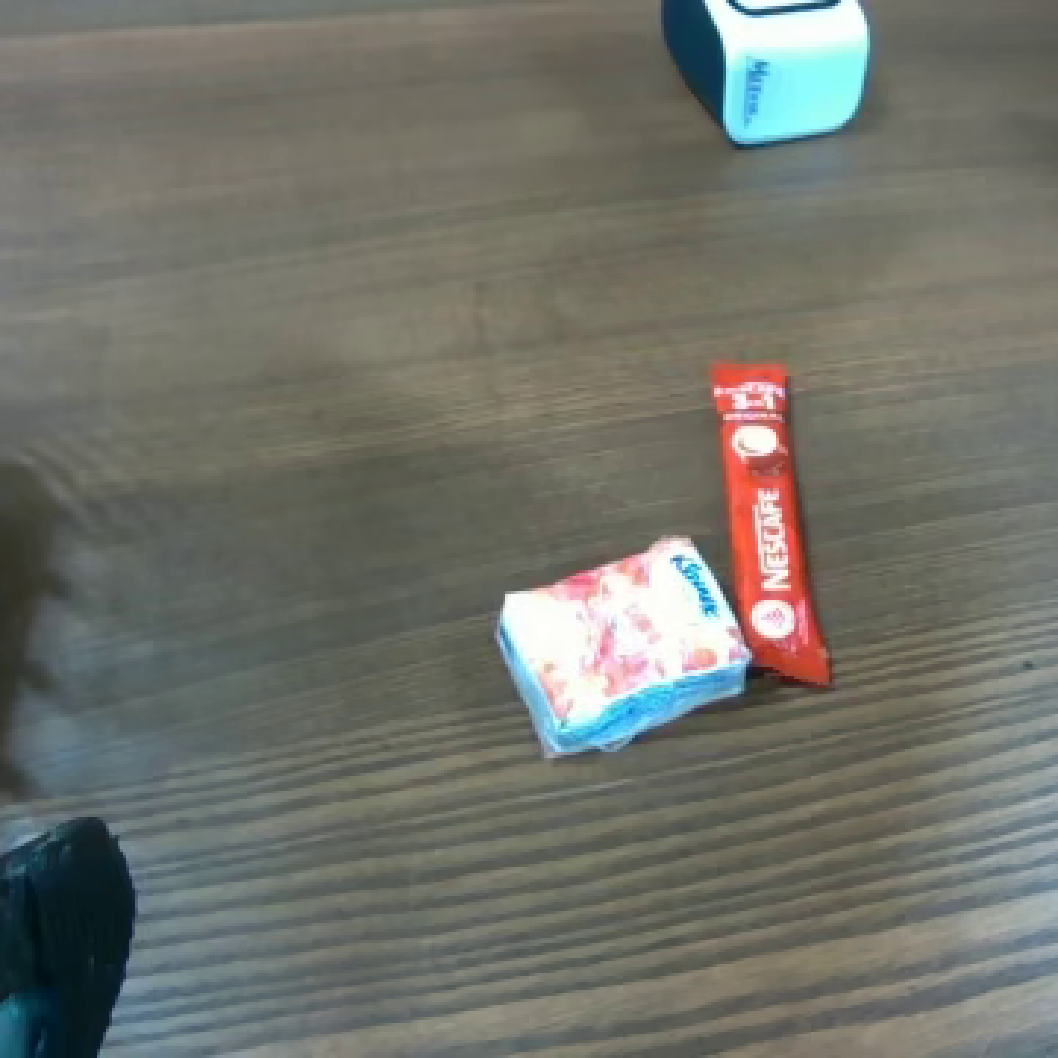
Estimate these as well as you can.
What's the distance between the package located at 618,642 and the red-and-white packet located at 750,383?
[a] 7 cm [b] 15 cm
[b] 15 cm
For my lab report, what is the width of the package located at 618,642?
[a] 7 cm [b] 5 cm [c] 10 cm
[a] 7 cm
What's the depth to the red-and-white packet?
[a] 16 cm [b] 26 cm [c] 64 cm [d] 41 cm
[d] 41 cm
